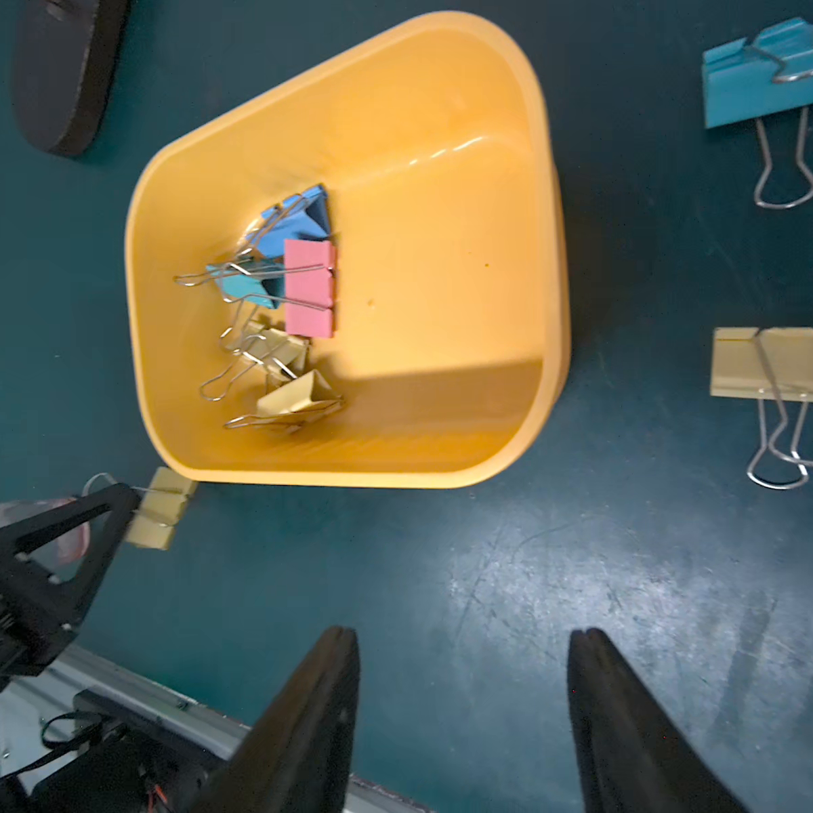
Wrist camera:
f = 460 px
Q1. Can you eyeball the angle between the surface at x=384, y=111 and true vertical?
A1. 4 deg

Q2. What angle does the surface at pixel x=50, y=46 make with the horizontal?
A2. 1 deg

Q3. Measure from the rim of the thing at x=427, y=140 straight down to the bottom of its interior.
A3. 7 centimetres

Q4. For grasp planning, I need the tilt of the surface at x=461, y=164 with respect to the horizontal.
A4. 1 deg

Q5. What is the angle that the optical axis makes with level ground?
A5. 58 deg

